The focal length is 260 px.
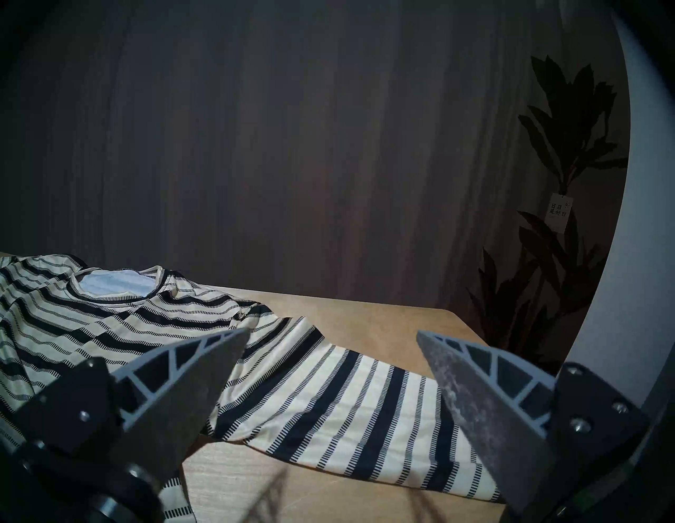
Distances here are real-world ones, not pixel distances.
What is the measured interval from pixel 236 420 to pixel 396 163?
0.959 m

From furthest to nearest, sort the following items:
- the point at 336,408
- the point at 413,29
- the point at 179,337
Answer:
the point at 413,29, the point at 179,337, the point at 336,408

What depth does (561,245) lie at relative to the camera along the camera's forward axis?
77.9 centimetres

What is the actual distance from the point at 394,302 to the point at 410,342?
2.604 ft

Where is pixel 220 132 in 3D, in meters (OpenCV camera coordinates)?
(-0.404, -0.456, 0.866)

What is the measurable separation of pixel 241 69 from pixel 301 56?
21.6 cm

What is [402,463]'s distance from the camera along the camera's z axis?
16.8 centimetres

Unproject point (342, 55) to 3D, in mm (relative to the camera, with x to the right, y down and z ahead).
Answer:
(31, -719, 820)

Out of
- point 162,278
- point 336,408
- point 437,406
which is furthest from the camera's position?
point 162,278

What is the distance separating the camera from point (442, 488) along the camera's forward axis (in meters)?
0.156

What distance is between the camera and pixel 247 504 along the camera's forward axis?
132mm

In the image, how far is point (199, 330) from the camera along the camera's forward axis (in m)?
0.293

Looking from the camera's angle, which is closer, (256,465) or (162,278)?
(256,465)

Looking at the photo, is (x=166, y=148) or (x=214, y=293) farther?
(x=166, y=148)

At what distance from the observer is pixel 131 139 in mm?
815

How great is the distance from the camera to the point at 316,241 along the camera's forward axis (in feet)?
3.357

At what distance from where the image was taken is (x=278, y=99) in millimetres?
853

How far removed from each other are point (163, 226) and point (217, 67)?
61.5 cm

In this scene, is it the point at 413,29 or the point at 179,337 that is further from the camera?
the point at 413,29

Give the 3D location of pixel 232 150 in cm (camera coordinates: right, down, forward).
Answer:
(-36.4, -39.4, 89.0)

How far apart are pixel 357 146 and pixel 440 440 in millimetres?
920

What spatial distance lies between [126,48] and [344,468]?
1.332 meters

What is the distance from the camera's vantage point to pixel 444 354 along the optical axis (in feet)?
0.294
